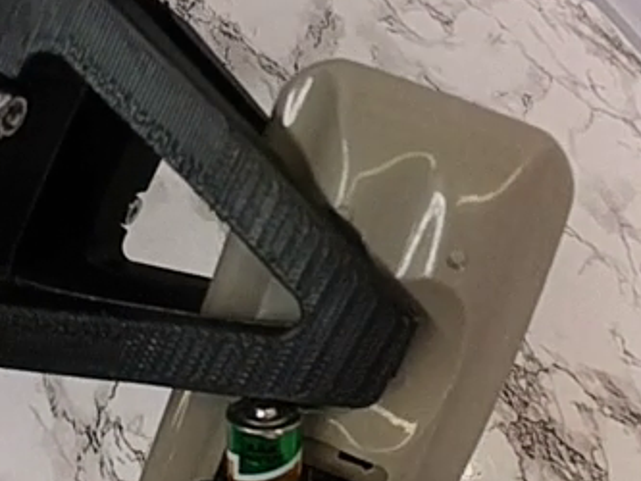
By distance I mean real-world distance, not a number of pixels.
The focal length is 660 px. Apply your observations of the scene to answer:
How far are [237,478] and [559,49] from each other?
0.500 meters

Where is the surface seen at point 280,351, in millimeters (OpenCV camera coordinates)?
(-5, 15, 89)

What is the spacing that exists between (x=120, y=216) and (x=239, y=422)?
0.054 m

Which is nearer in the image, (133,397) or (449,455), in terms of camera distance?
(449,455)

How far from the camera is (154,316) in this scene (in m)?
0.090

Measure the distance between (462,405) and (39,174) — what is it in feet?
0.236

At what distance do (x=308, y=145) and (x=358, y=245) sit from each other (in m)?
0.017

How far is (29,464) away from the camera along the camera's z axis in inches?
12.09

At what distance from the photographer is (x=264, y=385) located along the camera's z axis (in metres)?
0.090

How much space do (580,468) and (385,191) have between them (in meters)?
0.330

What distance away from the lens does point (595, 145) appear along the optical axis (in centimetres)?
46.4

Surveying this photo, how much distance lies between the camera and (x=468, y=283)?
93 mm

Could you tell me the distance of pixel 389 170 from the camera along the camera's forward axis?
0.094 metres

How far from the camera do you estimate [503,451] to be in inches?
13.96

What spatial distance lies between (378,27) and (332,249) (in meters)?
0.424

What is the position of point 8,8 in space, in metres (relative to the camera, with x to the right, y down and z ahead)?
(-0.040, -0.029, 0.074)

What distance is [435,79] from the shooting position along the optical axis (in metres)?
0.465

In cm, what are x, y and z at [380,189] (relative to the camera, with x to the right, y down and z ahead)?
(0.9, -0.7, 9.4)

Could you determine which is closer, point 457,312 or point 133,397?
point 457,312

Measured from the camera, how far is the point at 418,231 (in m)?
0.093
